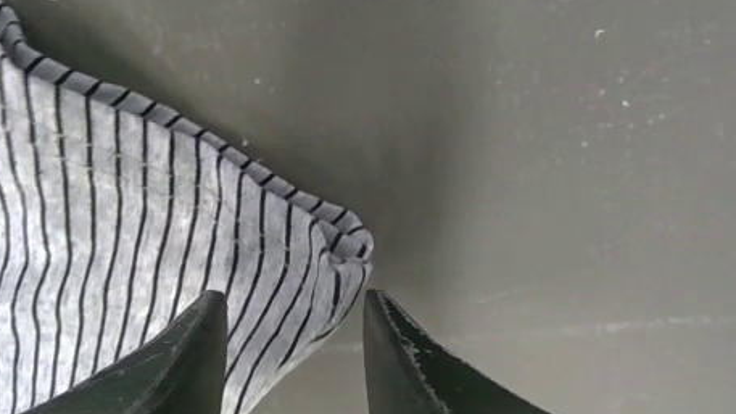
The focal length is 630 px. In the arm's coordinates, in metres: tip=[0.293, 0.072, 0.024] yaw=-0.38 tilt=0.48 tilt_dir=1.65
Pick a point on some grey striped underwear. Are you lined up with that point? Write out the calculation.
Grey striped underwear: pixel (12, 216)
Where the gripper would land: (302, 286)
Gap right in the image ≈ -0.077 m
Gap up in the image ≈ 0.011 m
Image right, in the arm's axes = (cos(yaw), sin(yaw)) = (cos(-0.38), sin(-0.38)) = (0.929, -0.371)
Image up, in the arm's axes = (-sin(yaw), cos(yaw)) = (0.371, 0.929)
Move = gap right × image right + gap up × image up = -0.077 × (0.929, -0.371) + 0.011 × (0.371, 0.929) = (-0.067, 0.039) m
New position = tip + move = (0.293, 0.072) + (-0.067, 0.039) = (0.226, 0.111) m
Length of the move = √((-0.067)² + 0.039²) = 0.078 m
Lined up (within 0.02 m)? 0.078 ≥ 0.02, so no
